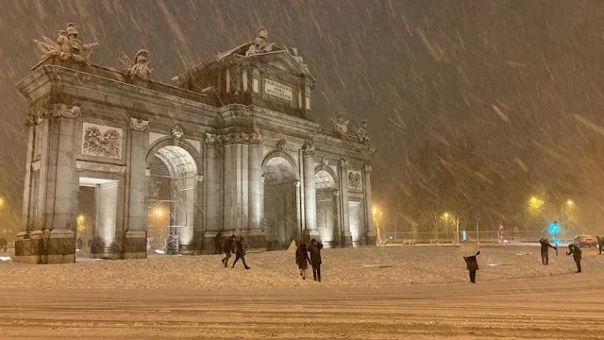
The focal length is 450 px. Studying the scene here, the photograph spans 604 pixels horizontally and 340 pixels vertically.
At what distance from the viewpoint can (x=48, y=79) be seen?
2336cm

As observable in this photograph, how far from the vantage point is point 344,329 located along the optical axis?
7.43 metres

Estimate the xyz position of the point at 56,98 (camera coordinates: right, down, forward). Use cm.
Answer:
(-1273, -369, 2325)

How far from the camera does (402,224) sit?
69.6 meters

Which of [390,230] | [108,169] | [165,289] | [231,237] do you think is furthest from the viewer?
[390,230]

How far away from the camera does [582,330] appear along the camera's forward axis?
7.28m

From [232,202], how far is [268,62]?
426 inches

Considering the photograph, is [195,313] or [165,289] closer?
[195,313]

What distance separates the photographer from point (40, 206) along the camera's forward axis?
2273cm

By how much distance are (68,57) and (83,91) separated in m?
1.90

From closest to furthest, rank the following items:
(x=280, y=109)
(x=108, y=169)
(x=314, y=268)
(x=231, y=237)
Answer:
(x=314, y=268) < (x=231, y=237) < (x=108, y=169) < (x=280, y=109)

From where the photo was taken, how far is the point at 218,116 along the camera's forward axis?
30.6 meters

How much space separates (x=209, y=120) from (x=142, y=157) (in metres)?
5.73

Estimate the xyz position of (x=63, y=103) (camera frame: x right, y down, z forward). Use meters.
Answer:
(-12.43, -3.47, 23.42)

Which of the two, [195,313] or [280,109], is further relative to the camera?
[280,109]

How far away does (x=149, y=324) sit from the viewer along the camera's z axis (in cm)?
776

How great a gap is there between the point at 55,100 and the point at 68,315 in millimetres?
17906

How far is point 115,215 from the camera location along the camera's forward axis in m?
25.2

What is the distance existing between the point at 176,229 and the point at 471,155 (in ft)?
112

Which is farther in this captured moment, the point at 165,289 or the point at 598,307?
the point at 165,289

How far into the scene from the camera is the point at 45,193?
74.4ft

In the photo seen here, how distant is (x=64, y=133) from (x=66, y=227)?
484cm

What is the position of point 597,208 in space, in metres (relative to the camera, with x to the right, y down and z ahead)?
(51.69, 6.68, 78.44)
